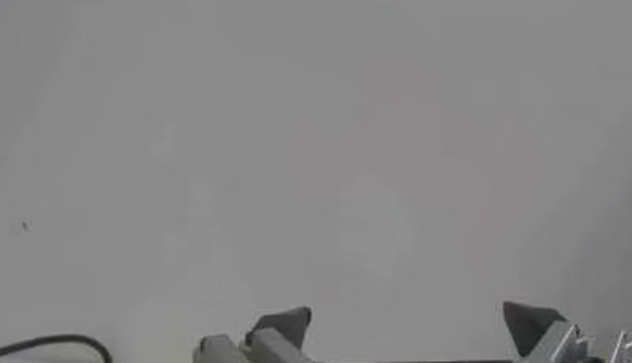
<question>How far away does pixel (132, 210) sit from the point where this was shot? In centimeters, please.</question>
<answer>57 cm</answer>
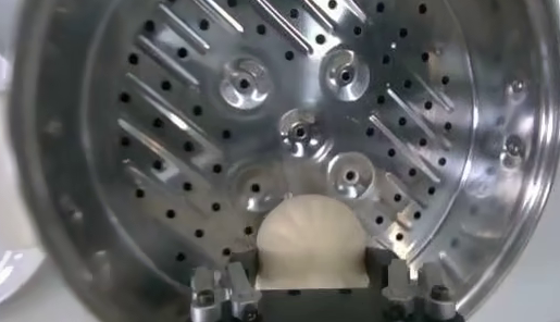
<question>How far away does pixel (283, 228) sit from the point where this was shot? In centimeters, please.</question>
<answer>23 cm</answer>
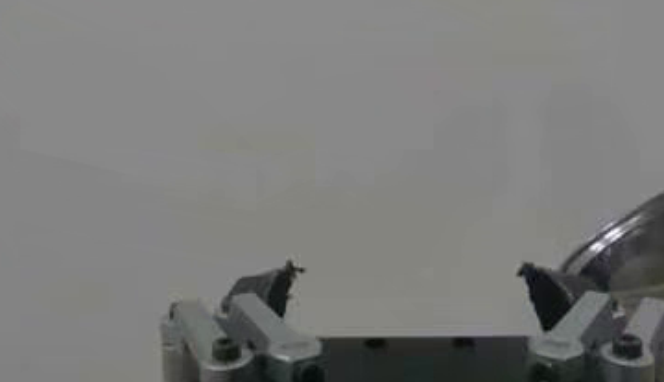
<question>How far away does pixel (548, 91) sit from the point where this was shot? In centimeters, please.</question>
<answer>67 cm</answer>
